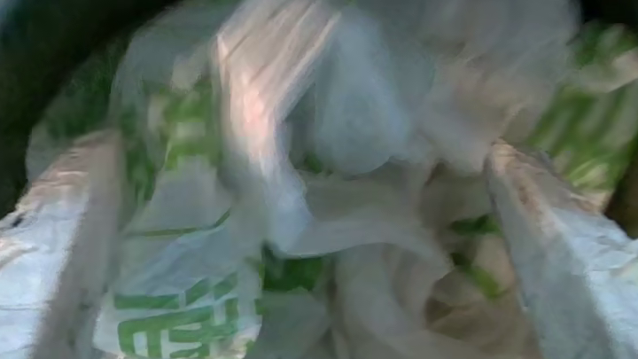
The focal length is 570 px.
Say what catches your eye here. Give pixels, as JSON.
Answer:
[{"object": "trash bag", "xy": [259, 249]}]

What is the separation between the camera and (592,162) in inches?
8.07

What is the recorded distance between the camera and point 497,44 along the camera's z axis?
195mm

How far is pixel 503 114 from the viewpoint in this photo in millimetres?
209

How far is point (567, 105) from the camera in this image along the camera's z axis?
205mm

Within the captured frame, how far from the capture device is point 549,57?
198 millimetres

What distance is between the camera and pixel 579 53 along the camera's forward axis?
197 mm

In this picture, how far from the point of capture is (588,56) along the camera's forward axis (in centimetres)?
19.5

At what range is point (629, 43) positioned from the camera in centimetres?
19.2
